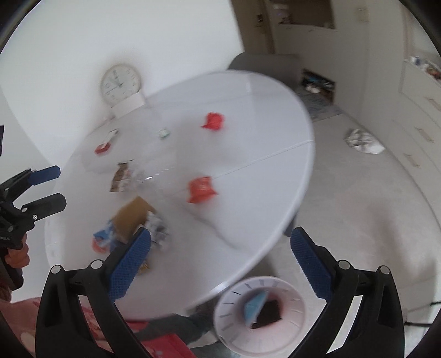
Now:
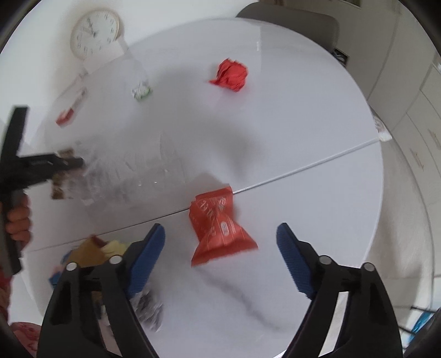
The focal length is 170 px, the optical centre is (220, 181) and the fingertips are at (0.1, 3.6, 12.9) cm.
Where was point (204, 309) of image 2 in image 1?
[192, 233]
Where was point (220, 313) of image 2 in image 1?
[201, 236]
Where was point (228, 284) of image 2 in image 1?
[206, 219]
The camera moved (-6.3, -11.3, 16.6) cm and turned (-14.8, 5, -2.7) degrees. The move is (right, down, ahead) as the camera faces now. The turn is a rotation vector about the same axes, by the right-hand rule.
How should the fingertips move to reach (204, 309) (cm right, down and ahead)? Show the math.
Match in image 1: (192, 233)
Lens distortion: too large to triangulate
Depth by eye: about 13.7 cm
Right of the camera: about -1.7 cm
Down from the camera: about 13.1 cm
Offset = (right, down, depth) - fingertips = (-1.7, 13.1, 13.7) - (0.1, 3.6, 12.9) = (-1.8, 9.5, 0.8) cm
Would closing now pinch that exact spot? no
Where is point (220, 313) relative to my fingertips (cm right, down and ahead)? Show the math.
Match in image 1: (201, 236)
Lens distortion: too large to triangulate
Depth by eye: about 13.4 cm
Right of the camera: about 0.0 cm
Down from the camera: about 13.5 cm
Offset = (right, down, depth) - fingertips = (0.0, 13.5, 13.4) - (0.1, 3.6, 12.9) = (-0.1, 9.9, 0.5) cm
Would closing now pinch that exact spot? no
